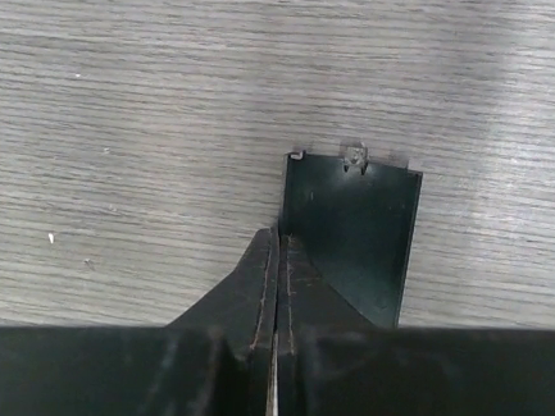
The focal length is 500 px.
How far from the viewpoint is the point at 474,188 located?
0.460ft

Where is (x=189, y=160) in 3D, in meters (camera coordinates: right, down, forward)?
(-0.026, -0.014, 0.150)

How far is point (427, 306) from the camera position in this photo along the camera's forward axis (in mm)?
152

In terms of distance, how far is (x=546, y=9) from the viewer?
0.409ft

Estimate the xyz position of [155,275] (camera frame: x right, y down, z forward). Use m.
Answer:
(-0.039, 0.022, 0.162)

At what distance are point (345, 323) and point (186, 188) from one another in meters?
0.082

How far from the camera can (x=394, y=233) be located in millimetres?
146

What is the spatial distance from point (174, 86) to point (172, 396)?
0.404ft

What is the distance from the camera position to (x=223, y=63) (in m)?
0.140

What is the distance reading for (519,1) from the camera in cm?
12.5

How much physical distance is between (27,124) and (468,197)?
134 millimetres

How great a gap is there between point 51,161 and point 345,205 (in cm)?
9.2

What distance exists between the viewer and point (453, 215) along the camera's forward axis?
143 millimetres

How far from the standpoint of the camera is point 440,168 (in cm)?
14.0

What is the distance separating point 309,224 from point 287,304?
58mm

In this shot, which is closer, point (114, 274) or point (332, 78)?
point (332, 78)

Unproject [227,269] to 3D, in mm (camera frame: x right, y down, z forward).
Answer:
(-16, 19, 158)

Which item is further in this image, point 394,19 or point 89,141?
point 89,141

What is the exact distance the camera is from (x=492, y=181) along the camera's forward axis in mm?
139

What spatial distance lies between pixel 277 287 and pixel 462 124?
0.072 metres

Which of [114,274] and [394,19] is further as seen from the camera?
[114,274]
